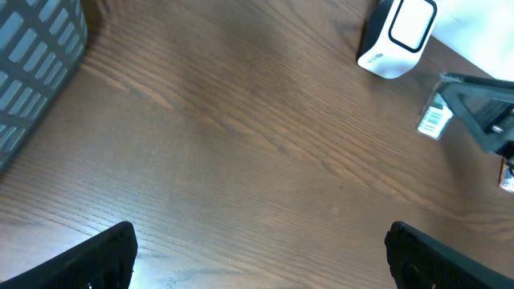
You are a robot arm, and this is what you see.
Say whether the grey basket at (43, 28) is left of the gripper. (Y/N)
Y
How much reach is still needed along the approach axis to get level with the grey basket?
roughly 14.9 centimetres
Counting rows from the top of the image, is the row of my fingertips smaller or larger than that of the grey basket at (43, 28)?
larger
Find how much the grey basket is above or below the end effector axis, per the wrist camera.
up 6.5 centimetres
